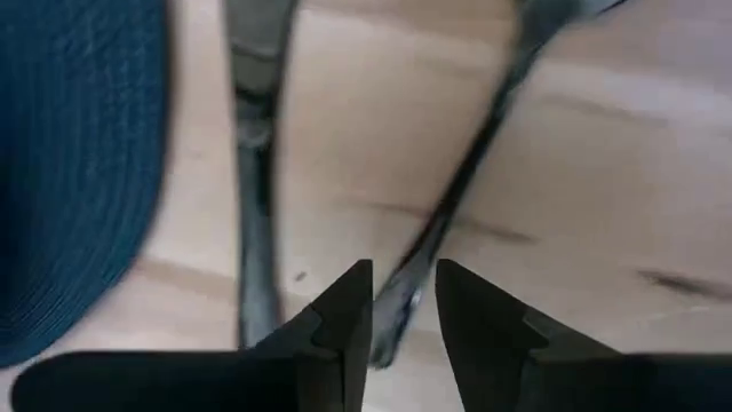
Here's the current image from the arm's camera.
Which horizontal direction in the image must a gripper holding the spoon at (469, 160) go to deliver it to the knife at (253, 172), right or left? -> left
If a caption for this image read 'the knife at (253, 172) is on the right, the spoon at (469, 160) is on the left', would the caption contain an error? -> yes
